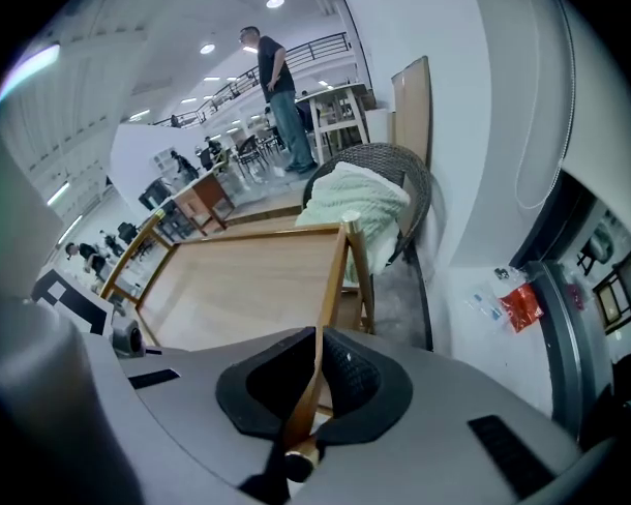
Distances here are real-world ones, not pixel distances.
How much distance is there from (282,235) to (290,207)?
123.7cm

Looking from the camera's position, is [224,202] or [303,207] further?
[224,202]

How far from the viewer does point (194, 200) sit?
1.558 metres

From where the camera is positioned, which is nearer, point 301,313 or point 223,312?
point 301,313

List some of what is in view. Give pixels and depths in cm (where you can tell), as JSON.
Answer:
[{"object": "brass knob", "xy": [298, 463]}, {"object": "thin wooden edge rail", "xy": [331, 300], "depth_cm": 15.3}, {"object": "person", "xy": [275, 83]}]

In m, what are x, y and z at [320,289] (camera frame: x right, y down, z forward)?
(0.006, 0.044, 0.185)

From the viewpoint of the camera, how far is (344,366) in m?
0.074

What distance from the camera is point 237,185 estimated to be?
260.9cm

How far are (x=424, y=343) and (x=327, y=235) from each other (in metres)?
0.738

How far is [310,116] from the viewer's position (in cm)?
138.6

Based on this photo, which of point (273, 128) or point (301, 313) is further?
point (273, 128)

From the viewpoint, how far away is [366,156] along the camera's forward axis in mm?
600

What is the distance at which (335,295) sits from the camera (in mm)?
158

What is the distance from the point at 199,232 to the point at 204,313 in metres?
2.775

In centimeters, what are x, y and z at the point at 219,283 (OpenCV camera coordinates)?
(-17.9, 5.7, 26.4)

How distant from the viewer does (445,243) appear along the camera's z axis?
431 mm

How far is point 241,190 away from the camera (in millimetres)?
2309

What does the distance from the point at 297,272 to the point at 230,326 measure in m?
0.126
